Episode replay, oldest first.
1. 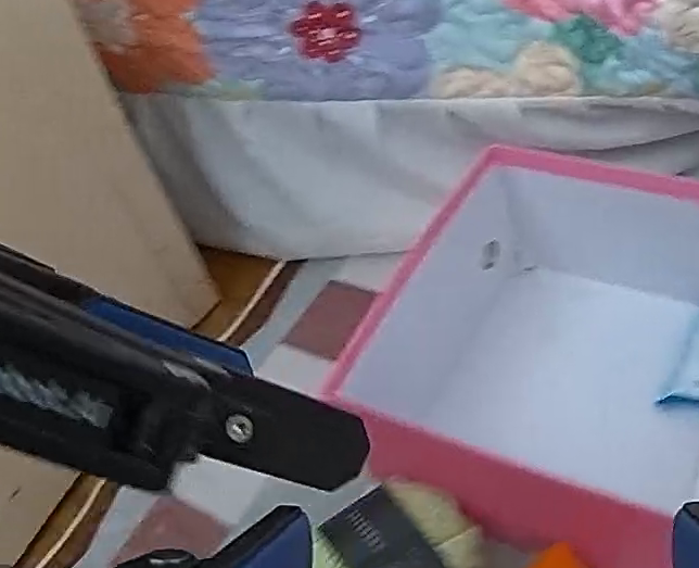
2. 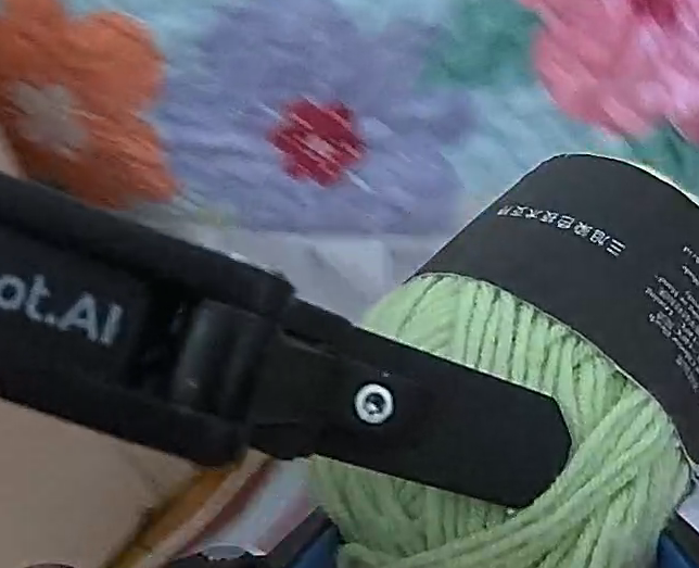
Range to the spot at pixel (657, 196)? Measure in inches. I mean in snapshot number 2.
5.6 inches.

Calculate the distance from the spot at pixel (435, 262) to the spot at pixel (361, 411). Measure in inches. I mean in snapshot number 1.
4.7 inches.

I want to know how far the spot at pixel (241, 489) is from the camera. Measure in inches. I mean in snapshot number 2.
18.6 inches.

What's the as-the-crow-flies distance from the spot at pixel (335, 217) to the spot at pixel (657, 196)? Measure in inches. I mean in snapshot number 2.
11.1 inches.

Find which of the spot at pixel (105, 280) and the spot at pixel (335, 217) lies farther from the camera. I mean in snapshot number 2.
The spot at pixel (335, 217).

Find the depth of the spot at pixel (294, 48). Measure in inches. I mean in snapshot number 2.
14.7 inches.

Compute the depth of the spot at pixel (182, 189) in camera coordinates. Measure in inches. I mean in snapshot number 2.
17.2 inches.

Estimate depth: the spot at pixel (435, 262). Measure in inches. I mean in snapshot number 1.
18.4 inches.

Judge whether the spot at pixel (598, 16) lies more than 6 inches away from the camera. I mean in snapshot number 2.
Yes.

